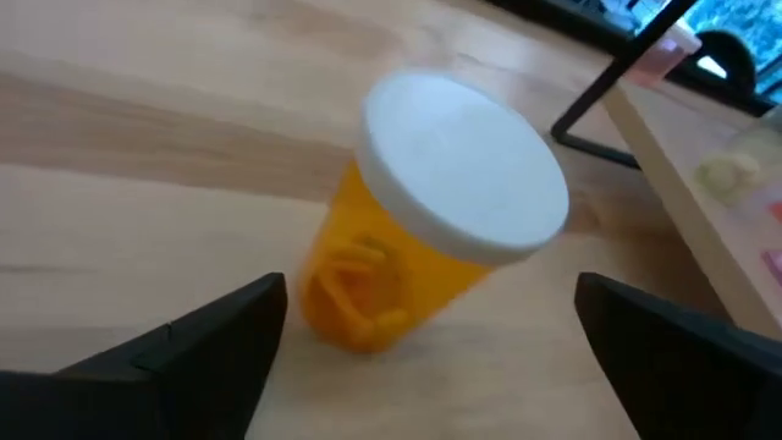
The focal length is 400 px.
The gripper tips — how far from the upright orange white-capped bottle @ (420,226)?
0.05 m.
